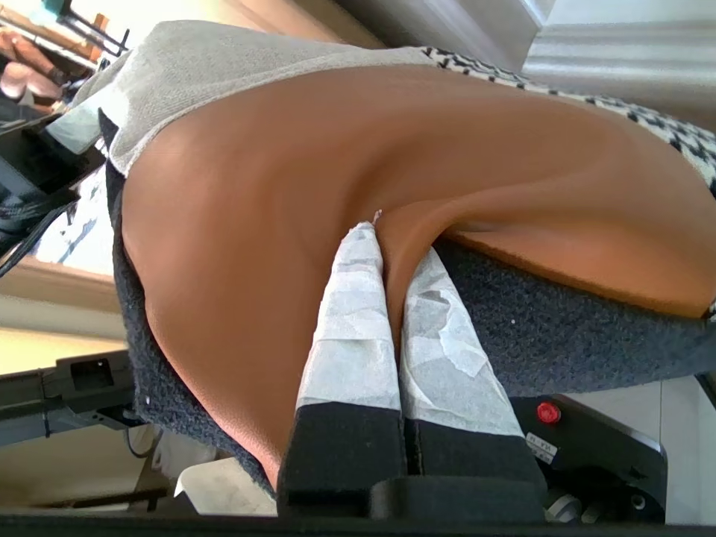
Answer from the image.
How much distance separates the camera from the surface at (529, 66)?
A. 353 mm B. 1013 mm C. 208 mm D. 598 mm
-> B
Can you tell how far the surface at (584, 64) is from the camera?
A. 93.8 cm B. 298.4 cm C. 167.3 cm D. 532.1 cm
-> A
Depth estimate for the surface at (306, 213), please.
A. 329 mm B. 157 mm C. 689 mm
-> B
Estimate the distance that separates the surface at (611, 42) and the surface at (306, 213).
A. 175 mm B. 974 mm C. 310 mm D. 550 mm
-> B
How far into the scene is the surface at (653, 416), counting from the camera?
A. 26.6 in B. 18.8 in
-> B
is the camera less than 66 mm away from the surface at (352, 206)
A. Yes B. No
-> B
